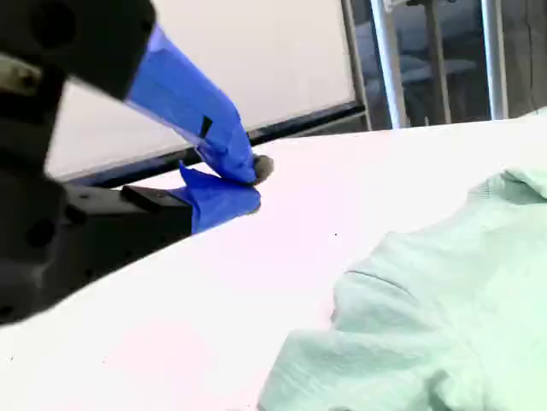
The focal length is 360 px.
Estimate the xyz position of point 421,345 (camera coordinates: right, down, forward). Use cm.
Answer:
(4.5, 5.7, 13.2)

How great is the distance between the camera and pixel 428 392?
114mm

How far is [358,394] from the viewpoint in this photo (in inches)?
4.74

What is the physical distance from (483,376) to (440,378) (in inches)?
0.48

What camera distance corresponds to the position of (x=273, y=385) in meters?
0.133

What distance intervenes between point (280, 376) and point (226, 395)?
0.021 meters

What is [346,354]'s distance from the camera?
0.136m

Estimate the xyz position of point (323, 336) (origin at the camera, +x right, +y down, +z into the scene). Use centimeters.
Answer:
(1.2, 6.1, 14.8)

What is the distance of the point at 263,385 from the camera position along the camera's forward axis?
0.135 metres

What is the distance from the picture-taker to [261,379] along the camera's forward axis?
138 mm

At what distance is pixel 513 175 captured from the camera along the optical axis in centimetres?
21.0

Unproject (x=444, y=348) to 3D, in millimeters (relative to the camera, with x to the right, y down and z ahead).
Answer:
(52, 56, 128)

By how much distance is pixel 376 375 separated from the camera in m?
0.125

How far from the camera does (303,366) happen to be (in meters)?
0.138
